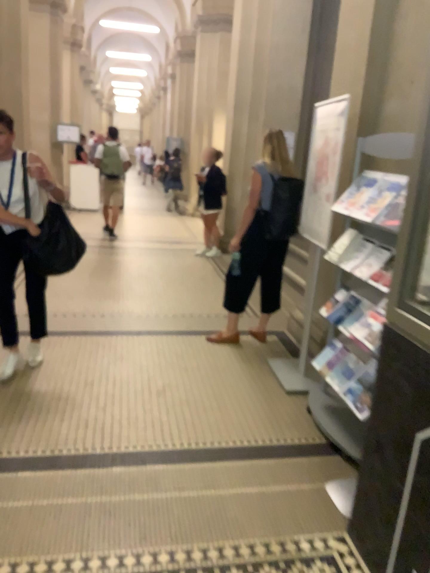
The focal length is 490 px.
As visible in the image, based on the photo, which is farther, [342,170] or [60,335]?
[60,335]

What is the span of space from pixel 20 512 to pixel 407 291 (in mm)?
1721

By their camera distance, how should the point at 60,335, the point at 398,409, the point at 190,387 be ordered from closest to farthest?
1. the point at 398,409
2. the point at 190,387
3. the point at 60,335

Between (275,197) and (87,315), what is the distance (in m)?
1.94

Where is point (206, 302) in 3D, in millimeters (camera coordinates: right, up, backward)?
(-81, -220, -4855)

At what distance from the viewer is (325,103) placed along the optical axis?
2992 millimetres

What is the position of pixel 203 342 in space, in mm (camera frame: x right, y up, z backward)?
(-82, -494, -3848)

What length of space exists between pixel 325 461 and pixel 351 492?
279 millimetres

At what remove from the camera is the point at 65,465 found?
224 cm

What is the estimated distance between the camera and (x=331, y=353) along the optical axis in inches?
109

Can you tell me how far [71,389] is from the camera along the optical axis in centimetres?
295

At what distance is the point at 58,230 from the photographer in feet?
9.70

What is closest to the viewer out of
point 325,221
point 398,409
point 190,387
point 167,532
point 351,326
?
point 398,409

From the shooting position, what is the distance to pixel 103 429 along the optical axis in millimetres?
2555

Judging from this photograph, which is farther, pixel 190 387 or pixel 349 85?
pixel 349 85

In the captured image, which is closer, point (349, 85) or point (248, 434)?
point (248, 434)

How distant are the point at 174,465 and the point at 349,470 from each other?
848 mm

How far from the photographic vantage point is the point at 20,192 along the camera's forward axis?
291 cm

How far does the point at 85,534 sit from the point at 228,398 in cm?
128

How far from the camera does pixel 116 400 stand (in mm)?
2859

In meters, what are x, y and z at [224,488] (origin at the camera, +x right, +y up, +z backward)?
(0.04, -0.93, -2.18)

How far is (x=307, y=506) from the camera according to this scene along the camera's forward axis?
211 centimetres

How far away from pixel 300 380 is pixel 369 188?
135 centimetres
